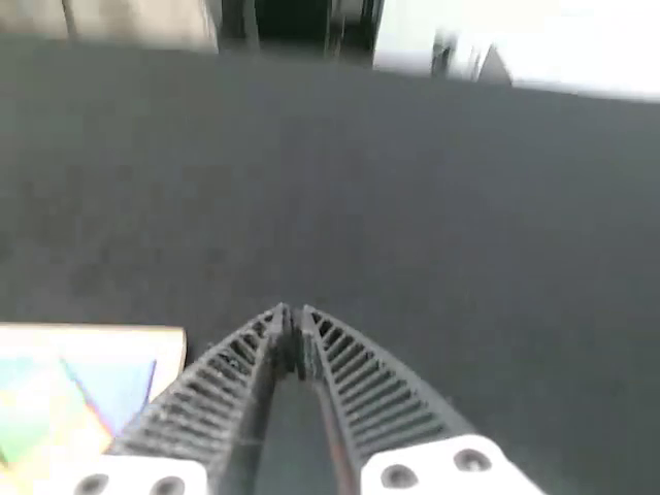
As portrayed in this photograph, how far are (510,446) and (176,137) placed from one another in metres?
0.276

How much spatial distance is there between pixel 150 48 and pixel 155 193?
0.175 m

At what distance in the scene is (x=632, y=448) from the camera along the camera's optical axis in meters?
0.216

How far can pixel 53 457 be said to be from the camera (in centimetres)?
19.2

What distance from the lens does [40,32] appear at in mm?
404

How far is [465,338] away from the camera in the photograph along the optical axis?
245mm

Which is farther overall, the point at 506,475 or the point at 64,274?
the point at 64,274

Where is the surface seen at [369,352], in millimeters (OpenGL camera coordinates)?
(10, -25, -106)

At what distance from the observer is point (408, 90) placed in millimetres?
388

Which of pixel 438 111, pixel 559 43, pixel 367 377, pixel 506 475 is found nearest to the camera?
pixel 506 475

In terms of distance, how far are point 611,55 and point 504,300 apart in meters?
1.315

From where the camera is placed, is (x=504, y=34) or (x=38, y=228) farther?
(x=504, y=34)

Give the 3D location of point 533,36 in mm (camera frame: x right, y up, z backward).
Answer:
(605, 590, -1361)

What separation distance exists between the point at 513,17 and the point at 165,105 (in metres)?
1.343

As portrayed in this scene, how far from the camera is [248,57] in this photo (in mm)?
402

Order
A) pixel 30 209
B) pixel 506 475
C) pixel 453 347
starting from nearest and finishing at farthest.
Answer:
1. pixel 506 475
2. pixel 453 347
3. pixel 30 209

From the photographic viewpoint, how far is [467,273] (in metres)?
0.271

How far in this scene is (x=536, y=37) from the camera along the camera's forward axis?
1.359m

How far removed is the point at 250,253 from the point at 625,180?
27.0 cm

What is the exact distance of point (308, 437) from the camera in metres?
0.213

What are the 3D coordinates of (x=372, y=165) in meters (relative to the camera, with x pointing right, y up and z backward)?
(0.033, 0.052, -0.323)

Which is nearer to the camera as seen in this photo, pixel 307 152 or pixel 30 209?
pixel 30 209

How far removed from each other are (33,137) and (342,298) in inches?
9.44
